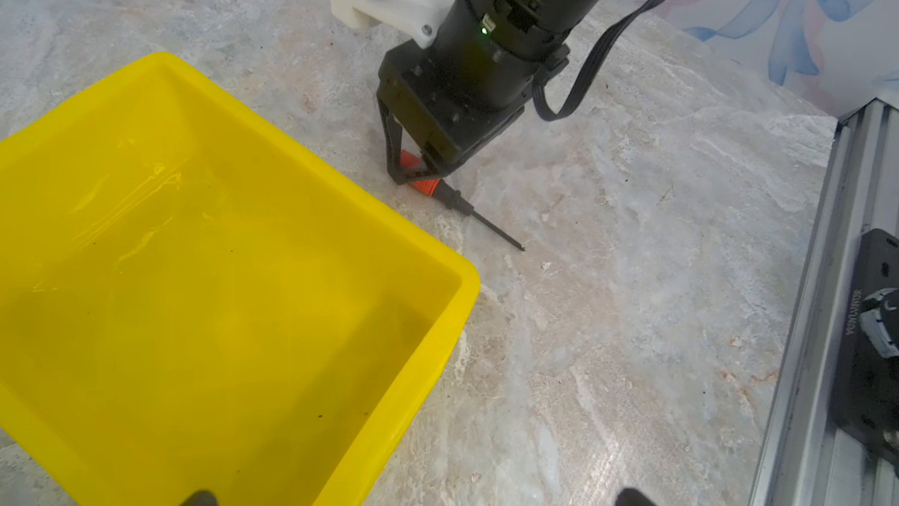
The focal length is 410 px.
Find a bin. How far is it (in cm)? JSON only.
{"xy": [281, 144], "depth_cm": 23.1}
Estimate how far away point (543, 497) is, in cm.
24.4
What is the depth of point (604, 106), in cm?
40.0
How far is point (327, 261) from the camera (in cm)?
28.2
